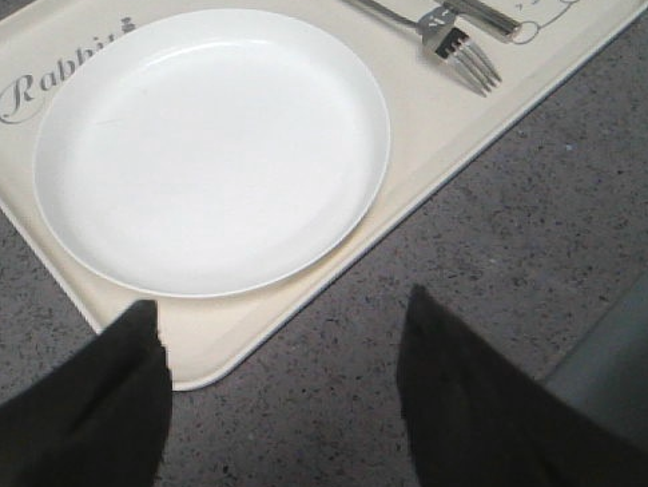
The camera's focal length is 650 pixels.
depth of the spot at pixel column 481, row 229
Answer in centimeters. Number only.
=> 32.8
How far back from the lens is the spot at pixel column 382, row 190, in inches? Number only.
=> 13.3
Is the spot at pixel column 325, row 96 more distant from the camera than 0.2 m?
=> Yes.
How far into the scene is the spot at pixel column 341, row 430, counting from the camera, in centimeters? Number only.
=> 28.3
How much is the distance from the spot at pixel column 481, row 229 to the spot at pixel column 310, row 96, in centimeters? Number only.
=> 11.9
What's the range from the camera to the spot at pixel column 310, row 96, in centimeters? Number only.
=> 36.4
